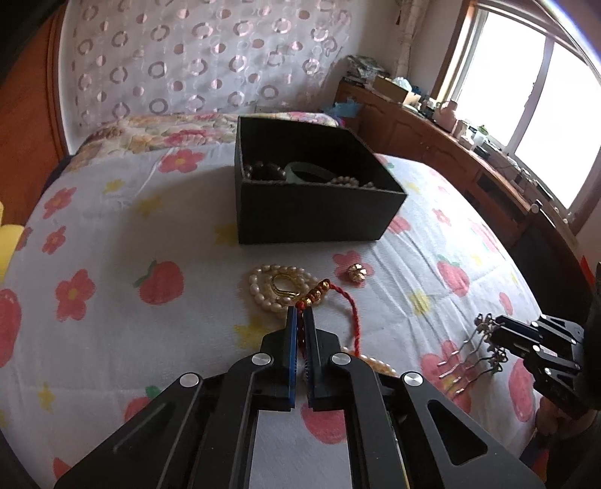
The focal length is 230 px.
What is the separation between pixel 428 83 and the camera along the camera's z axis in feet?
4.298

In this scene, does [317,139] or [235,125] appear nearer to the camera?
[317,139]

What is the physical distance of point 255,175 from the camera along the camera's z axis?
0.215 m

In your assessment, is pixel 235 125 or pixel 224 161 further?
pixel 235 125

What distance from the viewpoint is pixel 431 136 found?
44.94 inches

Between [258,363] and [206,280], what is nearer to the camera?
[258,363]

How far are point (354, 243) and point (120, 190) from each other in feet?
0.797

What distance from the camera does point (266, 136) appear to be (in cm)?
21.7

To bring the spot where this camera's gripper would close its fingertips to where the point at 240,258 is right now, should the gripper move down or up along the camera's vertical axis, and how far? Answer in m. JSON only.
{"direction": "up", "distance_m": 0.033}

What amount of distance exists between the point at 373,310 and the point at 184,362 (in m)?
0.130

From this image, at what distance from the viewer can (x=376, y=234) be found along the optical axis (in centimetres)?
19.8

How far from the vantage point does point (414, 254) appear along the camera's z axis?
20.9 cm

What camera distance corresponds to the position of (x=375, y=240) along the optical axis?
0.207m

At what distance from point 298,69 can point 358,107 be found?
0.614 m

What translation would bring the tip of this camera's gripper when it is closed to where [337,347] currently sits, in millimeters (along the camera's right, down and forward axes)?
(16, 3, -42)

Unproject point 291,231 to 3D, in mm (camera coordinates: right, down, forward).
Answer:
(-7, -18, 169)

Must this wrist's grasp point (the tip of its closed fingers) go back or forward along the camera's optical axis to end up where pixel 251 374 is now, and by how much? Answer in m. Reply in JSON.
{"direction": "back", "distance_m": 0.061}

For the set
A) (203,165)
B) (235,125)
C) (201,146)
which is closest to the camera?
(203,165)

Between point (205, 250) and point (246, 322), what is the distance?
0.208 feet

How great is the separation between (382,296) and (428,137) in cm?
147.8

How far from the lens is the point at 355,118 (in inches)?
63.11

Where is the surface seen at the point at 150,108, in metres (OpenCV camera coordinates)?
(-1.188, -1.165, 1.259)

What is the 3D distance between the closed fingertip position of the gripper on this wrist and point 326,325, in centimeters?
2.4

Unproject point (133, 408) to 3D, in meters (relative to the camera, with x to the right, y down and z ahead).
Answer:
(-0.092, 0.084, 0.081)

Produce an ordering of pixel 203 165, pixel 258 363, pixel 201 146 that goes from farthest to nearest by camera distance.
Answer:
pixel 201 146 → pixel 203 165 → pixel 258 363

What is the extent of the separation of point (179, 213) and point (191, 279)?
6.9 centimetres

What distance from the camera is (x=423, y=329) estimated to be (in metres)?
0.156
